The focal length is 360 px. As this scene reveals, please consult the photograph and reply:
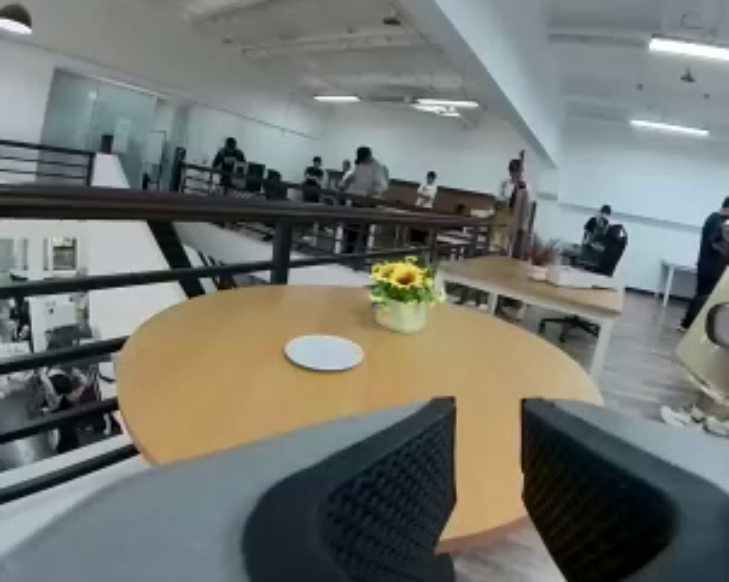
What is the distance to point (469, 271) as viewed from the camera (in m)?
1.973

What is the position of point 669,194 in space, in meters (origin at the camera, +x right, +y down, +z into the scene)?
(4.896, -1.454, 4.386)

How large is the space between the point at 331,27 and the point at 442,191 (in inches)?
127.90

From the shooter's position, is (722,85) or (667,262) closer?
(722,85)

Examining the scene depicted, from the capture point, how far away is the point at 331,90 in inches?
251.78

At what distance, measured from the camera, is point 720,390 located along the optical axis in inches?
5.50

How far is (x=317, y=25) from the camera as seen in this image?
4.983m

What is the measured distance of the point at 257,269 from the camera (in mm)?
1361

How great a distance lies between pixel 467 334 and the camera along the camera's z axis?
98.5 cm

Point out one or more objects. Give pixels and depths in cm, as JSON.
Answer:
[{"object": "dish", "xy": [322, 353], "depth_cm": 76.9}]

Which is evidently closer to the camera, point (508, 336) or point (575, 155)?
point (508, 336)

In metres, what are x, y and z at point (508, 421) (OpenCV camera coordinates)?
(0.230, 0.231, 0.585)

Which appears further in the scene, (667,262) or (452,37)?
(667,262)

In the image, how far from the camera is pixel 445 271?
194.1 cm

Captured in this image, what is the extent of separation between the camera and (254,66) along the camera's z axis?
21.047 ft

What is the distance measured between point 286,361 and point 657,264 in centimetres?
627.7

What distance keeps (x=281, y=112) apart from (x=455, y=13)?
5808mm

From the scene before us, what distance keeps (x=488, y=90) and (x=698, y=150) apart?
4583 mm
